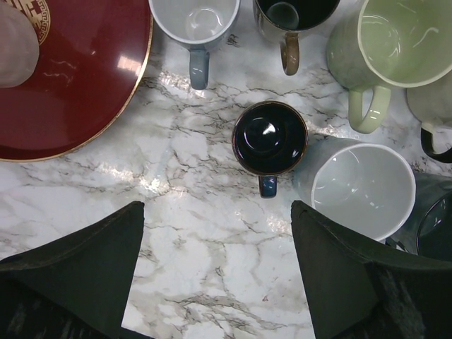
To slide the dark blue mug at pixel (270, 131) horizontally in the image until it touches the grey-blue mug at pixel (200, 26), which way does the dark blue mug at pixel (270, 131) move, left or right? Answer: left
Excluding the object nearer the right edge of the view, which one remains, the white mug at pixel (360, 183) or the grey-blue mug at pixel (200, 26)? Answer: the grey-blue mug
After img = np.flipud(img), which side of the dark blue mug at pixel (270, 131) is the white mug at pixel (360, 183) on, left or right? Answer: right
